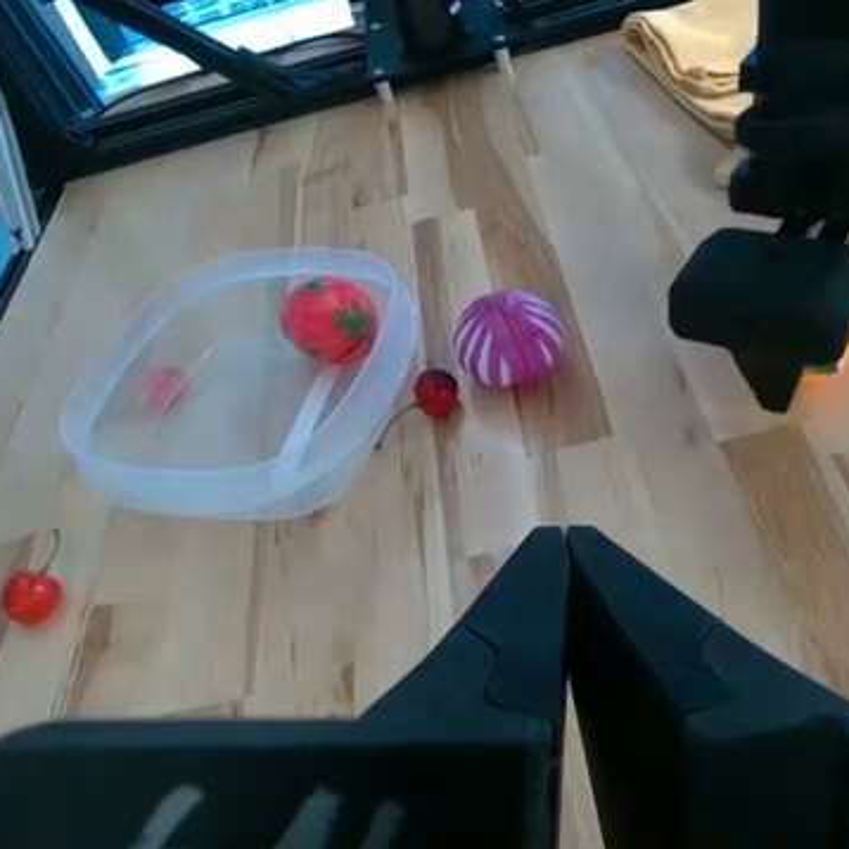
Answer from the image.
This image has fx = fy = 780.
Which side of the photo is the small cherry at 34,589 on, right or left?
left
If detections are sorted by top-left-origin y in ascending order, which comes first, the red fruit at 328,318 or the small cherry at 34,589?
the red fruit
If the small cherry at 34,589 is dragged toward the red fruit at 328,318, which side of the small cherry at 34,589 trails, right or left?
left
